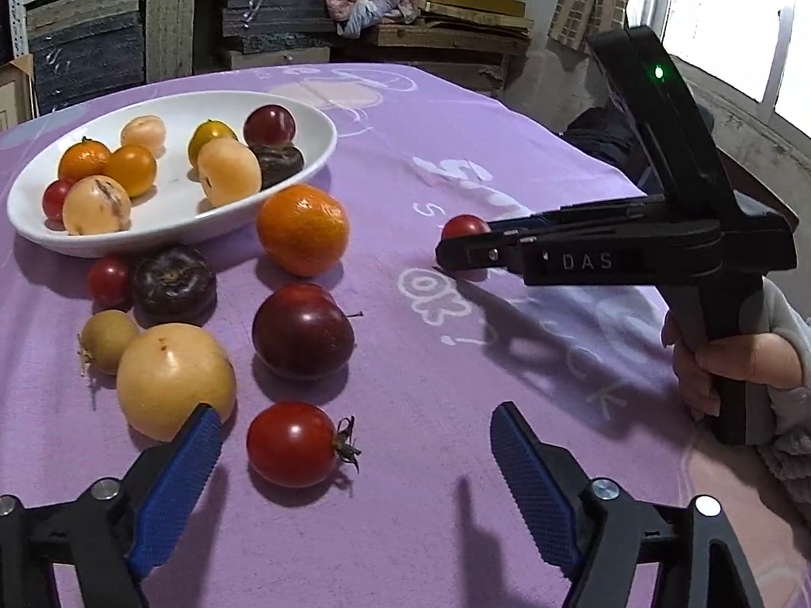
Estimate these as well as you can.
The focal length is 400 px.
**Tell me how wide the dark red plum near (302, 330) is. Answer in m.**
0.036 metres

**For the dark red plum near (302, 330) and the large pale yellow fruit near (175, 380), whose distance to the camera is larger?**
The dark red plum

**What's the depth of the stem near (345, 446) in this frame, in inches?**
4.9 inches

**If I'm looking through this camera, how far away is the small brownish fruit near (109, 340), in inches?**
5.6 inches

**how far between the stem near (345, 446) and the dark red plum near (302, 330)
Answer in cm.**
4.4 centimetres

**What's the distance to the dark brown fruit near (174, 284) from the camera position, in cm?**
17.0 centimetres

